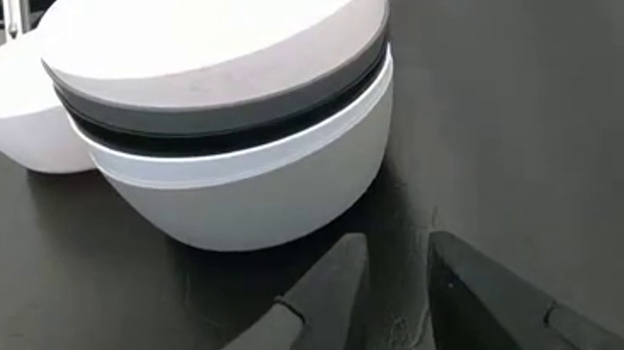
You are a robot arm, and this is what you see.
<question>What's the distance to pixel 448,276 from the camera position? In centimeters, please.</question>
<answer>I'd say 9 centimeters.</answer>
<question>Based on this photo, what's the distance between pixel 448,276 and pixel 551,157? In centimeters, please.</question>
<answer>It comes to 21 centimeters.</answer>
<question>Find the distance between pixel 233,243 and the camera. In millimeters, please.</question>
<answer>I'd say 246 millimeters.</answer>
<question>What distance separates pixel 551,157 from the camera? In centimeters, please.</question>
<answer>Somewhere near 27 centimeters.</answer>
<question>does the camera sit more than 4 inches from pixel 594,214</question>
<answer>yes</answer>
